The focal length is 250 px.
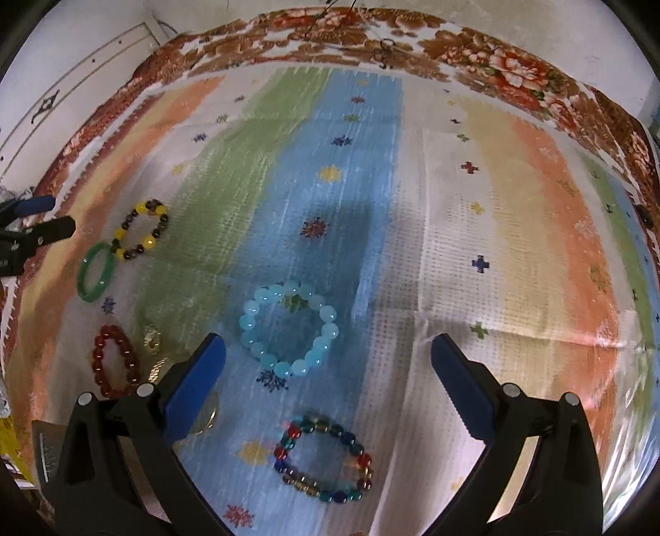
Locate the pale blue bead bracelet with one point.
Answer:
(289, 328)

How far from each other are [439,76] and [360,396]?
54.0 cm

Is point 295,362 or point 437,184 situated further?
point 437,184

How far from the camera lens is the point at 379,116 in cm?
28.1

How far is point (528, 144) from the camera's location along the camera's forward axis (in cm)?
27.2

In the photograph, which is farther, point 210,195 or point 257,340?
point 210,195

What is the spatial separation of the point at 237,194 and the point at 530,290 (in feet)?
0.952

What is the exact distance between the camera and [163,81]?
44.2 cm

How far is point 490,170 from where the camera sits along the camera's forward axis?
237mm

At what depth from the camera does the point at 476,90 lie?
13.48 inches

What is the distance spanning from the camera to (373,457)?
0.129 metres

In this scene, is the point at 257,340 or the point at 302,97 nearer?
the point at 257,340

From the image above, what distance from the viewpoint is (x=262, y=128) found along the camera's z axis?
27.8cm

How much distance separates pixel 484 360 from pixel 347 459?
0.393 ft

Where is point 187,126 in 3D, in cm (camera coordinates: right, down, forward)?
(-22.1, -21.8, 30.3)

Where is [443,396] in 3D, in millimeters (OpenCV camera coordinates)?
(78, 89, 145)

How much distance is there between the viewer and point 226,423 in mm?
142

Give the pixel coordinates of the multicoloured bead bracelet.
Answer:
(324, 460)

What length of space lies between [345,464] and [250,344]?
0.107 meters
